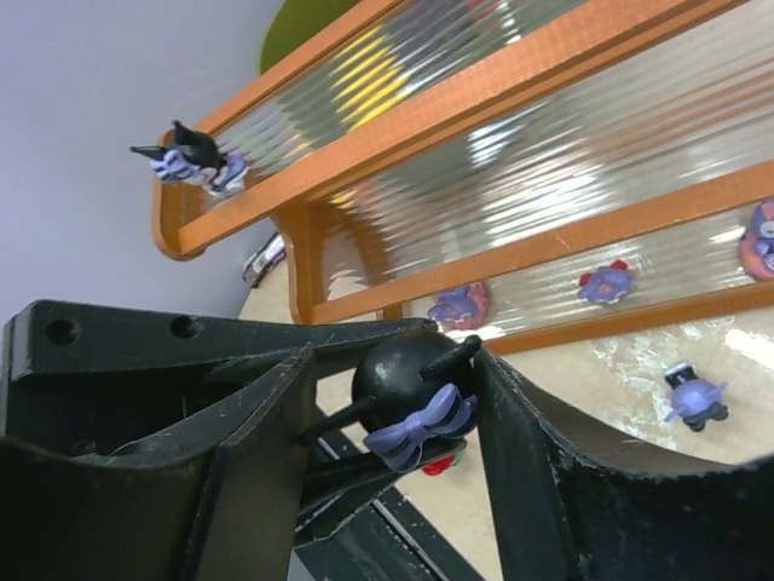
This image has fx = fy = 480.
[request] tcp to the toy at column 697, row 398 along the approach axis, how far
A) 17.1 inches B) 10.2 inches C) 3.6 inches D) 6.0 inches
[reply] C
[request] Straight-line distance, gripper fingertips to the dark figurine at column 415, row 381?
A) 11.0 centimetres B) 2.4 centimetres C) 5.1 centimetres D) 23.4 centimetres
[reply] B
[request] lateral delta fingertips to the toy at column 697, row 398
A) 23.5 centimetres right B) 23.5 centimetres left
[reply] A
